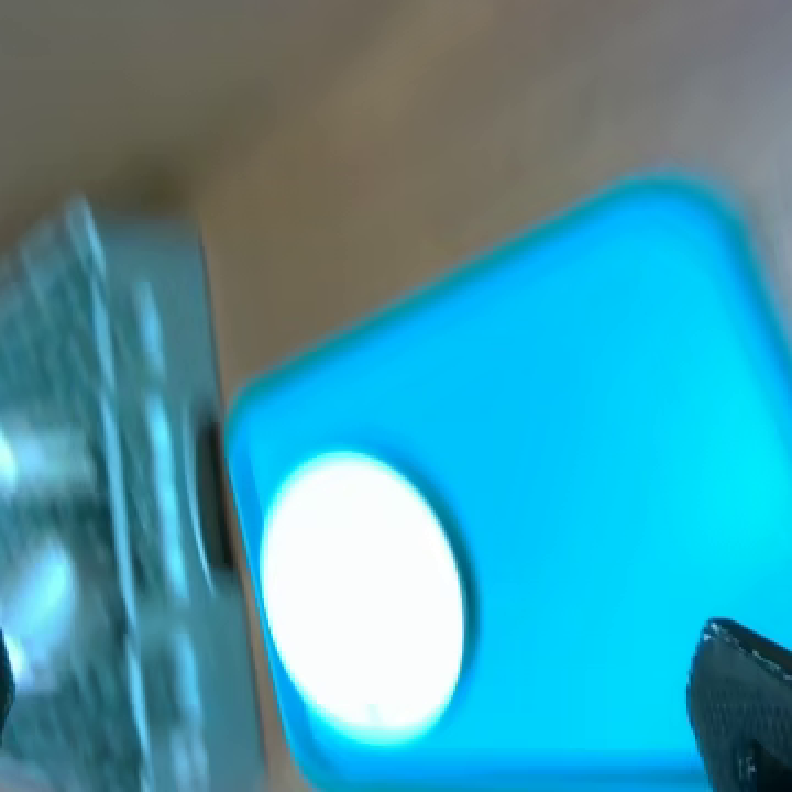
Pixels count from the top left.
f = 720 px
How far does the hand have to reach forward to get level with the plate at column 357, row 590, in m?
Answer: Roughly 0.335 m ahead of the tips.
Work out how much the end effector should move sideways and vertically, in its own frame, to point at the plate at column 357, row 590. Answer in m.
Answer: It's 0.006 m right and 0.270 m down.
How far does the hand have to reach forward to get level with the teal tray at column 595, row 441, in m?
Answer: Roughly 0.280 m ahead of the tips.
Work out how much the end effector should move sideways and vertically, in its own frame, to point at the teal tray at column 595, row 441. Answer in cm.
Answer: Shift 13.7 cm right and 11.8 cm down.
